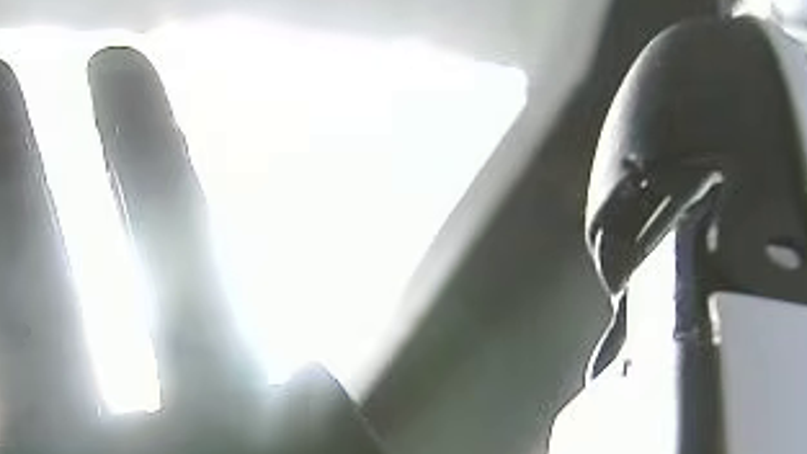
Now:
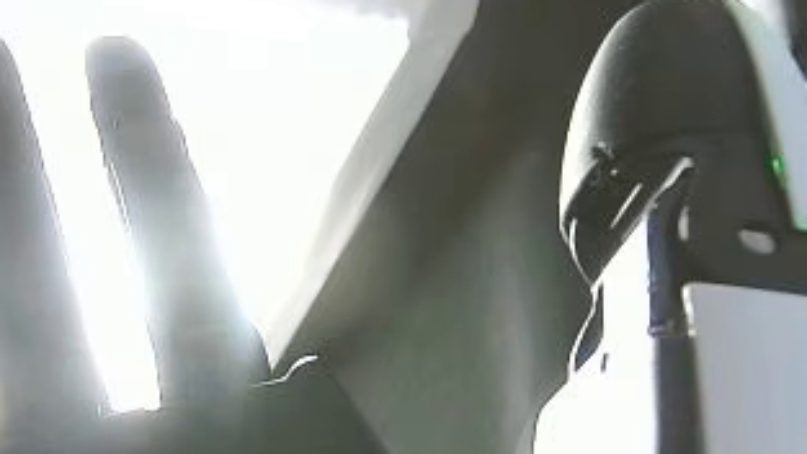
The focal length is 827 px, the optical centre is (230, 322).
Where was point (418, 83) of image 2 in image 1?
[526, 136]
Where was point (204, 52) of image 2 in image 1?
[325, 103]
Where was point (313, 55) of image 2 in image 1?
[428, 106]
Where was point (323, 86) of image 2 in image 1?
[434, 137]
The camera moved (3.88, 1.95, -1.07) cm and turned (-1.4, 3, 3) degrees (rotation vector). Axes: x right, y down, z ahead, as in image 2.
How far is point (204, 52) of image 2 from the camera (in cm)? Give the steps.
Same point in image 1: (325, 103)
Lens distortion: small
Without the rotation = (325, 103) rotated by (1.4, -3, -3) degrees = (270, 79)
Disparity in x = 270 - 204 = 66 px
Pixels from centre = 270 - 230 = 40 px
Depth = (focal length · move right - pixels from centre · move ahead) / disparity = (827 · 3.88 - 40 · (-1.07)) / 66 = (3208.76 - (-42.8)) / 66 = 3251.56 / 66 = 49.3 cm
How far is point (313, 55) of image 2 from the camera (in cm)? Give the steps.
Same point in image 1: (428, 106)
Lens distortion: small
Without the rotation = (428, 106) rotated by (1.4, -3, -3) degrees = (372, 78)
Disparity in x = 372 - 313 = 59 px
Pixels from centre = 372 - 230 = 142 px
Depth = (focal length · move right - pixels from centre · move ahead) / disparity = (827 · 3.88 - 142 · (-1.07)) / 59 = (3208.76 - (-151.94)) / 59 = 3360.7 / 59 = 57.0 cm
